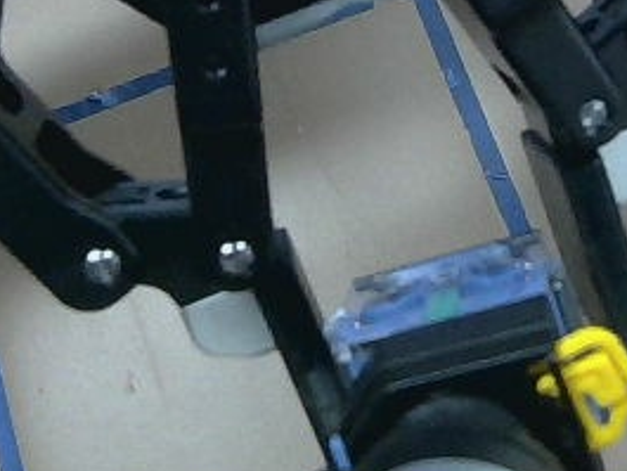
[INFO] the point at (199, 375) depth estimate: 48.2 cm
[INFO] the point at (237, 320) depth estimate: 18.0 cm
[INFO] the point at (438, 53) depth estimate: 49.3 cm
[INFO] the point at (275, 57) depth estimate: 50.9 cm
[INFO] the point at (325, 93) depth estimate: 50.0 cm
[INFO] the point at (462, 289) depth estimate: 17.5 cm
